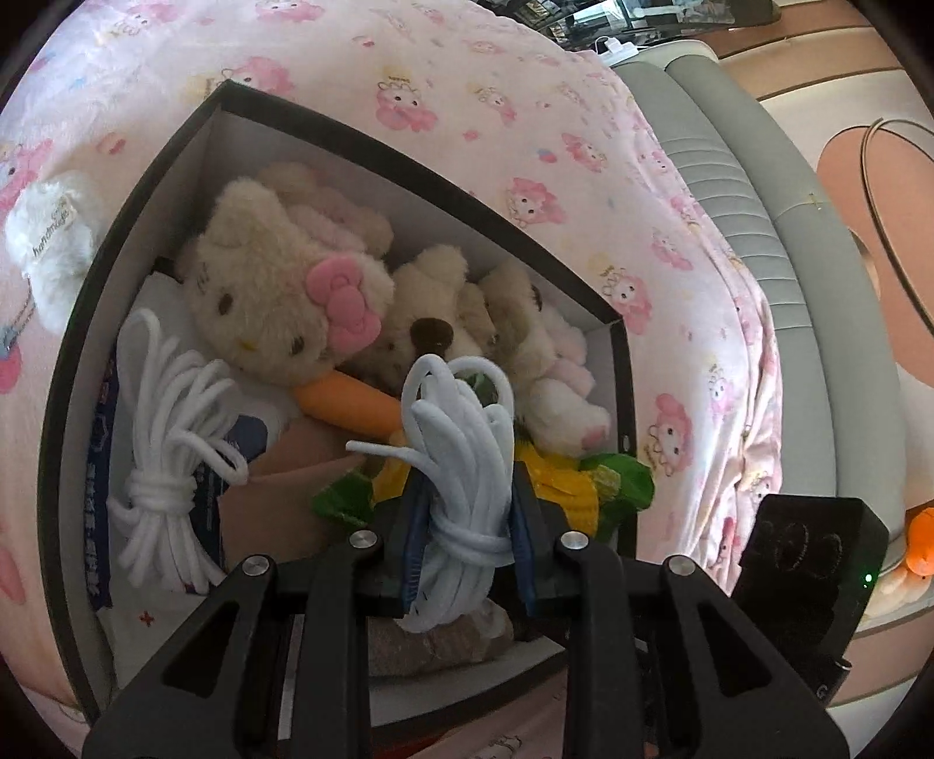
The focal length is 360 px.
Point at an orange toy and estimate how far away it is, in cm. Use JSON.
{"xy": [335, 399], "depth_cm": 13.3}
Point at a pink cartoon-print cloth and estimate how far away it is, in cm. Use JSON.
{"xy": [536, 130], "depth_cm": 40.6}
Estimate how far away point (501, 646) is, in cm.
15.4
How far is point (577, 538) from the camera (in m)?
0.078
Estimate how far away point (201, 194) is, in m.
0.114
